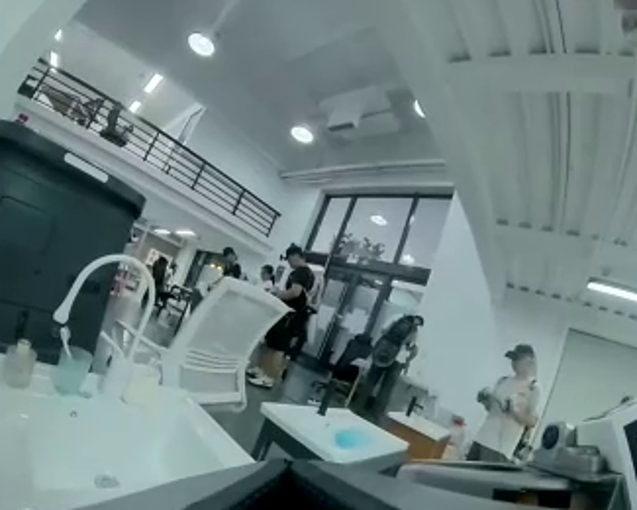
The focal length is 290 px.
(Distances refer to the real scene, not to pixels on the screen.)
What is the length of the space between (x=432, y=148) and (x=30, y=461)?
611.9cm

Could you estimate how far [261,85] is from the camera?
208.83 inches

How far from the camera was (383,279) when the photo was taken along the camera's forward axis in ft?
18.688

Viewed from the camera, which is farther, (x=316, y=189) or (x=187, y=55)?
(x=316, y=189)

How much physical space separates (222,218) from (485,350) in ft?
18.472

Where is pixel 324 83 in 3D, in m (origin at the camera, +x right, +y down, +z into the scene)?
(0.142, -2.932, 4.903)

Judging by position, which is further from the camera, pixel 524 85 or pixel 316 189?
pixel 316 189

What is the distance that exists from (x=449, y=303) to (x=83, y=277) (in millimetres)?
4854

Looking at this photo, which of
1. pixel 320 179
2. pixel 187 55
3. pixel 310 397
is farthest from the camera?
pixel 320 179

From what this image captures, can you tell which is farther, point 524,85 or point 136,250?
point 136,250

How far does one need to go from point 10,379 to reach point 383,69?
5179mm

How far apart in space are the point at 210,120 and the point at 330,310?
15.609 ft

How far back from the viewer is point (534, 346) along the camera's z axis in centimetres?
366.3

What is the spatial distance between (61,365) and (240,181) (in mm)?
6686

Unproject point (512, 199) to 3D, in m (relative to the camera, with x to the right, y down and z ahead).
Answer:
(1.776, -0.564, 2.562)

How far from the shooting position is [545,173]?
2090 mm

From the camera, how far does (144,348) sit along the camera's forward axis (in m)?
0.867

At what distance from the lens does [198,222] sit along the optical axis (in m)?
6.120

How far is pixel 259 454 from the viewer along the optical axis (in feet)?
3.198

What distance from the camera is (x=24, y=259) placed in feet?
1.809

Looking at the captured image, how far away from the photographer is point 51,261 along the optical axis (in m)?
0.618

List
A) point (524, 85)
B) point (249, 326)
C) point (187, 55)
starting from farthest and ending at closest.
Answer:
point (187, 55)
point (524, 85)
point (249, 326)

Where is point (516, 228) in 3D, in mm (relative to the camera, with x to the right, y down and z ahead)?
(2069, -340, 2908)
